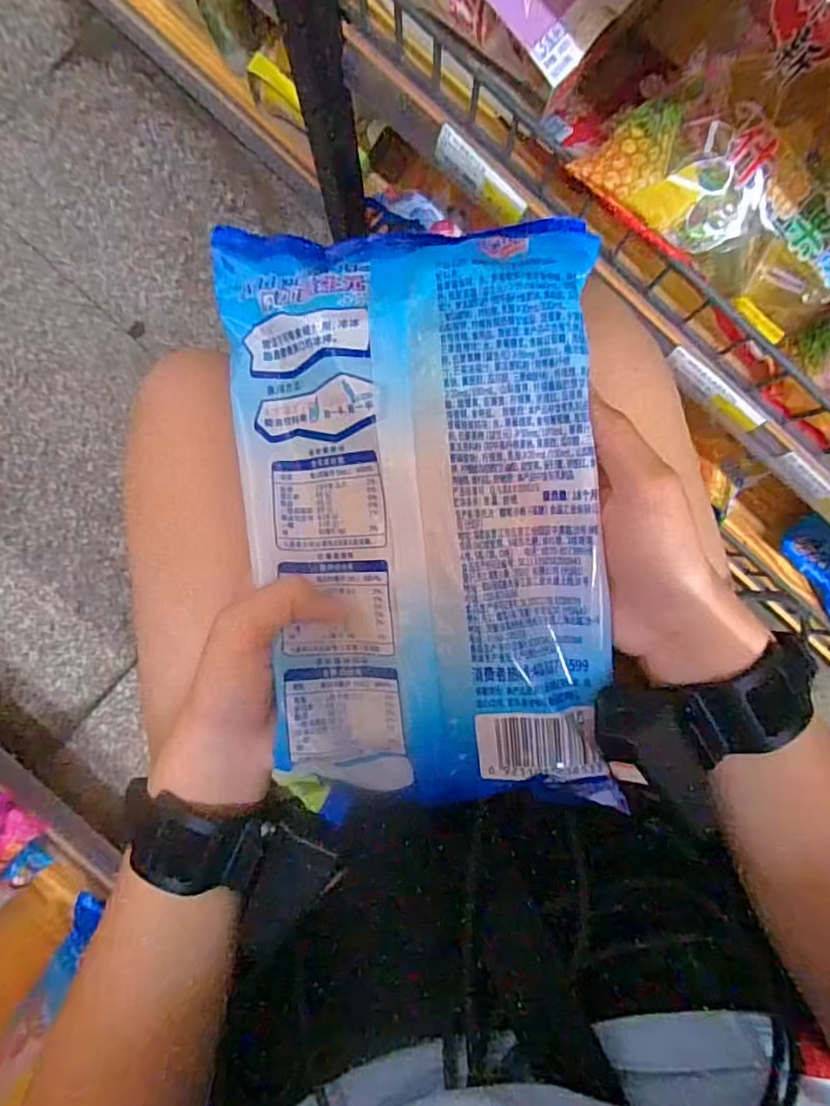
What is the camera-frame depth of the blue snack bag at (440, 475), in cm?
26.5
